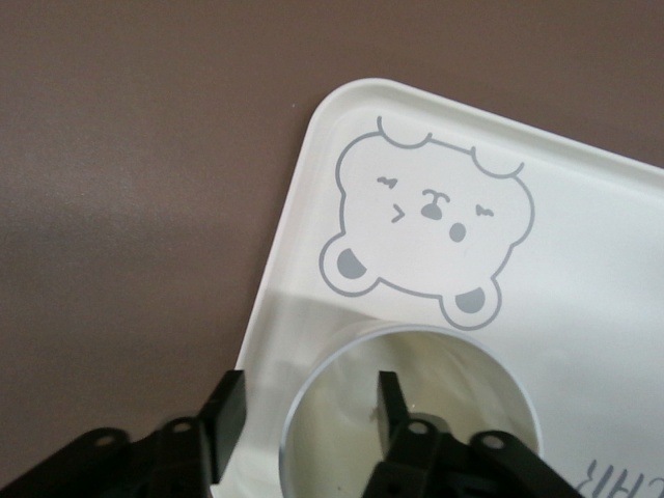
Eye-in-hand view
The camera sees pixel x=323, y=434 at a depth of 181 mm.
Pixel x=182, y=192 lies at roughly 198 mm from the camera.
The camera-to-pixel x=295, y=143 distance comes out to 202 mm.
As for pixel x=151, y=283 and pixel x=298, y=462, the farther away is pixel x=151, y=283.
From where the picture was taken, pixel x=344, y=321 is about 197 mm away.
